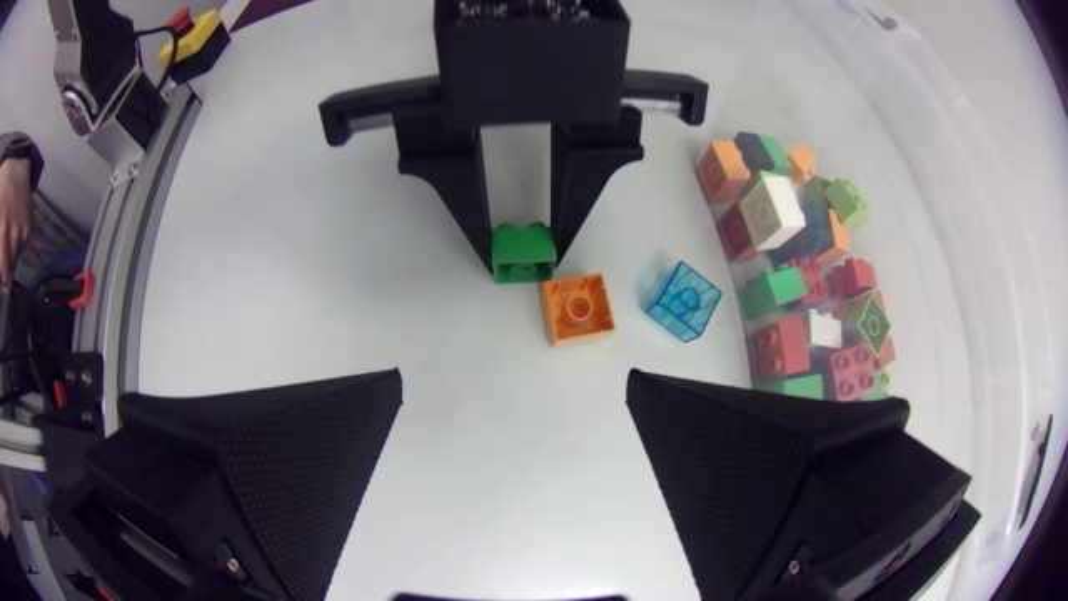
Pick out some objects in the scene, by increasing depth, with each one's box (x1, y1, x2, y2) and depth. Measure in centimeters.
white toy block: [803, 309, 843, 349], 13.6 cm
red toy block: [788, 259, 829, 307], 13.9 cm
orange toy block: [788, 144, 816, 187], 14.0 cm
white toy block: [739, 172, 806, 250], 16.9 cm
red toy block: [753, 316, 811, 379], 17.1 cm
translucent blue block: [644, 262, 721, 342], 19.4 cm
orange toy block: [541, 274, 614, 346], 19.6 cm
red toy block: [718, 202, 756, 262], 21.2 cm
orange toy block: [696, 140, 751, 204], 21.4 cm

